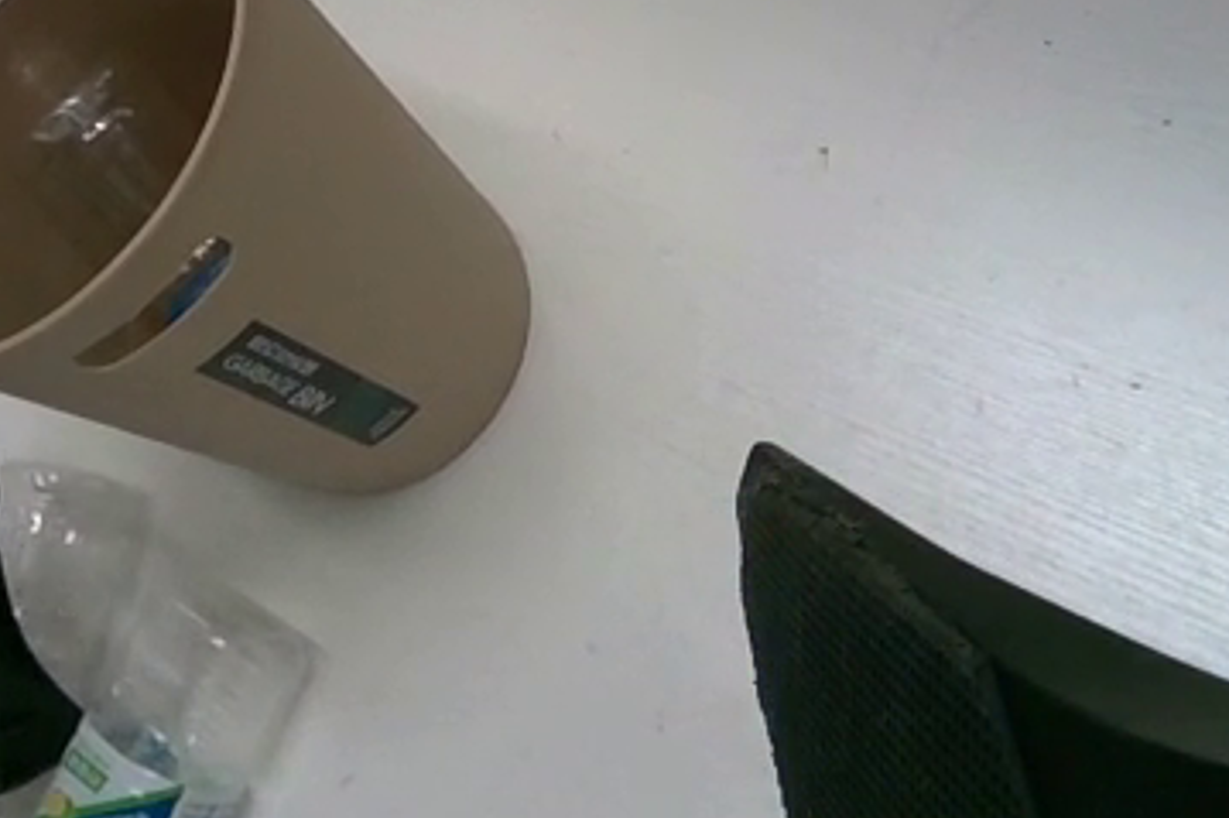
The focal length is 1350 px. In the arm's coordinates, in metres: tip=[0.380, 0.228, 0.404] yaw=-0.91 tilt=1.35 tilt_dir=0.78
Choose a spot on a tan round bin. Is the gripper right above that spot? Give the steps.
Tan round bin: at (337, 333)
Spot straight below the gripper: (933, 783)
Gap right in the picture ≈ -0.157 m
Gap up in the picture ≈ 0.146 m
Picture right, in the arm's axes = (cos(yaw), sin(yaw)) = (cos(-0.91), sin(-0.91)) = (0.614, -0.790)
Picture up, in the arm's axes = (-sin(yaw), cos(yaw)) = (0.790, 0.614)
Move = gap right × picture right + gap up × picture up = -0.157 × (0.614, -0.790) + 0.146 × (0.790, 0.614) = (0.019, 0.214) m
Target = tip + move = (0.380, 0.228) + (0.019, 0.214) = (0.399, 0.442) m
Distance to move = √(0.019² + 0.214²) = 0.215 m
Lined up (within 0.02 m)? 0.215 ≥ 0.02, so no
